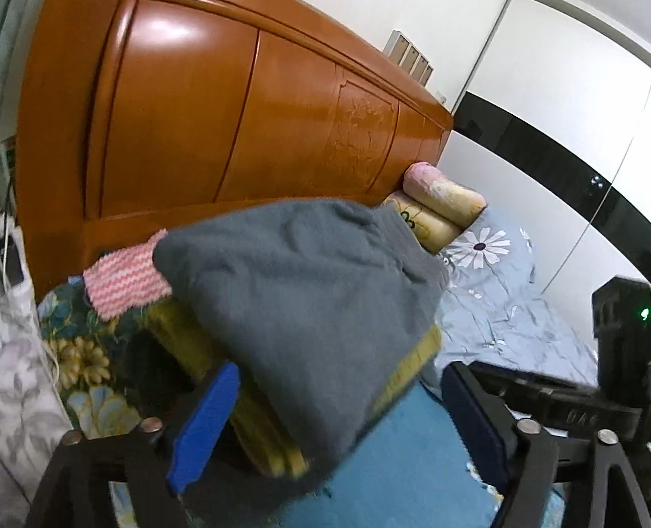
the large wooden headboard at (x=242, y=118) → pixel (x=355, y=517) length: 754 millimeters
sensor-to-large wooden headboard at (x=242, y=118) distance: 570 millimeters
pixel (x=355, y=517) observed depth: 353 millimeters
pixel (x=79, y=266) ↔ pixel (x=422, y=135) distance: 1311 millimeters
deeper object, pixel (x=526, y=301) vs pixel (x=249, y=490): pixel (x=526, y=301)
